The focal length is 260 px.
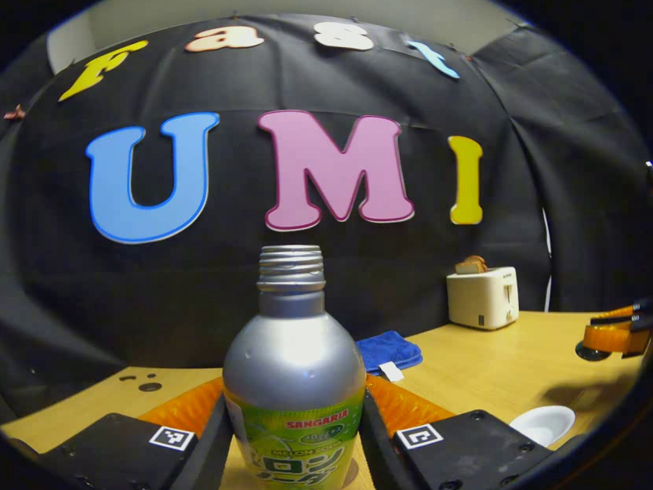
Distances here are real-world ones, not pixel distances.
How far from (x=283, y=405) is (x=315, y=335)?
3.2cm

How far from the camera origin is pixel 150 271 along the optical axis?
365 millimetres

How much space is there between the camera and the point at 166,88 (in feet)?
1.265

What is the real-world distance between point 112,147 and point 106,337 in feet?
1.485

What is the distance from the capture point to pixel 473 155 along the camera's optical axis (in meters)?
0.578

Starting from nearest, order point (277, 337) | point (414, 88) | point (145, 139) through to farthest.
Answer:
1. point (277, 337)
2. point (145, 139)
3. point (414, 88)

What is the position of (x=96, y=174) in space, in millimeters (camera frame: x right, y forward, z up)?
(-458, 330, 179)

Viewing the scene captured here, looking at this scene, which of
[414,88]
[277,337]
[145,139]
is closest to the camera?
[277,337]

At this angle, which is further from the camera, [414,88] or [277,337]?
[414,88]

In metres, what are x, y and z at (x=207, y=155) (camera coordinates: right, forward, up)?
(-0.217, 0.406, 0.196)

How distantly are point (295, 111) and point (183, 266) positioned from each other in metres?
0.416

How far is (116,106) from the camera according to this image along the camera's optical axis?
347mm

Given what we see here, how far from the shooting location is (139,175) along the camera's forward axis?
365mm

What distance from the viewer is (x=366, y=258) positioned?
19.07 inches

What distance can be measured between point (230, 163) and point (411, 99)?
0.513 meters

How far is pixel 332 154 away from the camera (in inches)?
18.48

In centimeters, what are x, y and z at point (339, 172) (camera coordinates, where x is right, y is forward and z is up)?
(2.9, 47.1, 16.1)

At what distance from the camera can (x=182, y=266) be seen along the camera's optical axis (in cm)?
38.3

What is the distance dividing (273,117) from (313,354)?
1.667ft

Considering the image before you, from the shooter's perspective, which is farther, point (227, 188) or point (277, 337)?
point (227, 188)

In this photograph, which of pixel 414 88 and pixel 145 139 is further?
pixel 414 88

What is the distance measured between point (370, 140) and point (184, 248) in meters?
0.449

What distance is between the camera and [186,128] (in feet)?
1.297
